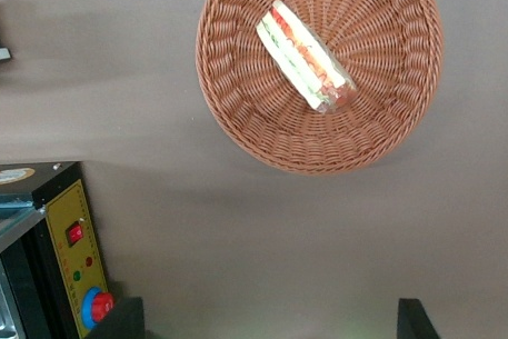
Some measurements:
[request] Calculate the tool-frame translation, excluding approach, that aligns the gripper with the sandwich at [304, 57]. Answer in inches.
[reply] 0.4 in right; 4.7 in up.
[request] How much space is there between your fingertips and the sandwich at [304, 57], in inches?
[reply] About 13.8 in.
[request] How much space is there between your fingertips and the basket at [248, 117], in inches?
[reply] About 16.7 in.
